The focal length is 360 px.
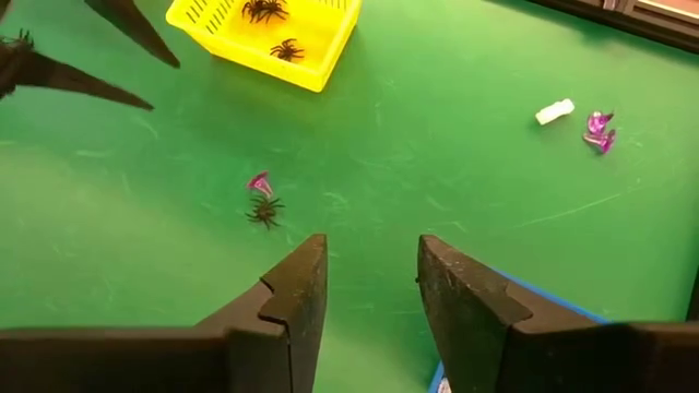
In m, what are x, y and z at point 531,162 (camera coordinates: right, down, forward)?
(0.160, -0.029, 0.313)

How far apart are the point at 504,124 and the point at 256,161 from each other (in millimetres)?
229

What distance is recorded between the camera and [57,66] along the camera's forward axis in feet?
0.606

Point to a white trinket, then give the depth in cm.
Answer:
(555, 111), 31.3 cm

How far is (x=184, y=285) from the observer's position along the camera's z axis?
30.7 centimetres

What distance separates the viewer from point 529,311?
0.063 metres

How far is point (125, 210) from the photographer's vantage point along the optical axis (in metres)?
0.326

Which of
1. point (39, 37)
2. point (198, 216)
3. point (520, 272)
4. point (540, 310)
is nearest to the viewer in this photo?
point (540, 310)

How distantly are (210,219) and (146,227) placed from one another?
5.9 centimetres

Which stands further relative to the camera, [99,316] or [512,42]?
[512,42]

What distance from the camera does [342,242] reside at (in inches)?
12.11

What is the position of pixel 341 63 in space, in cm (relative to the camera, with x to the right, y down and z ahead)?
(-0.8, -12.7, 34.7)

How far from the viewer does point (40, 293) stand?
0.313m

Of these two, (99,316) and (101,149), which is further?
(101,149)

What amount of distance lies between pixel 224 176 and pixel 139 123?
4.18 inches

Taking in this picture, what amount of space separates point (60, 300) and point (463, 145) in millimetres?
382

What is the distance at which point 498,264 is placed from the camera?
0.296 meters

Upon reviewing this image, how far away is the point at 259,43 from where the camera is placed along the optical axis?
354mm
